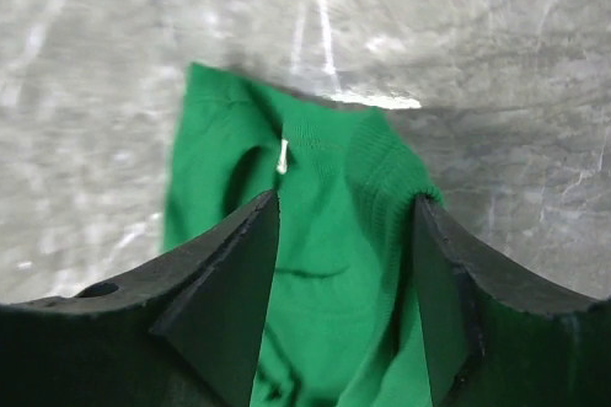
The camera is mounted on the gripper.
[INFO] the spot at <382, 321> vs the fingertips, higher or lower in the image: lower
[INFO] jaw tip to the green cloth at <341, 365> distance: 160 mm
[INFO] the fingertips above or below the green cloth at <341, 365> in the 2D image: above
